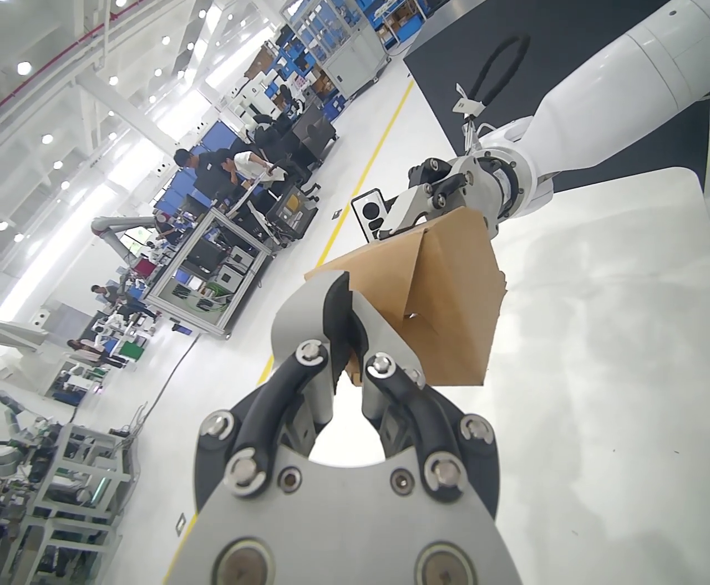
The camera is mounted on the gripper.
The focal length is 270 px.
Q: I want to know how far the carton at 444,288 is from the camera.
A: 0.14 m
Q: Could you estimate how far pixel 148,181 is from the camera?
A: 6.33 m
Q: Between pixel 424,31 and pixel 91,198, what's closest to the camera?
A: pixel 424,31
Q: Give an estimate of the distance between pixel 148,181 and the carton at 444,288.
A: 8.42 m
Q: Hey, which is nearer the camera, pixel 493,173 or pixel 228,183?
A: pixel 493,173
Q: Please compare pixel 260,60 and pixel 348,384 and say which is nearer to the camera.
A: pixel 348,384
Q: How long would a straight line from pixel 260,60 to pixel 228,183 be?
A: 5.64 m
